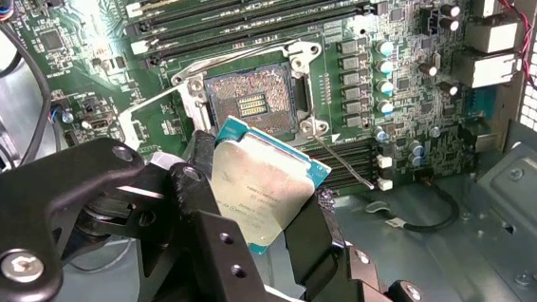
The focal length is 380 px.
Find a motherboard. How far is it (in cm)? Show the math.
Location: (359, 63)
Endpoints: (49, 84), (498, 84)
Size in the image = 498 - 49 = 449 px
Physical size: about 29.6 cm
Distance = focal length * physical size / size in the image = 380 * 29.6 / 449 = 25.1 cm
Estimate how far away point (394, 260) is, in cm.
24.6
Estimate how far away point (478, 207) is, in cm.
24.8
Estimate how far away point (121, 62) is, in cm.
25.4
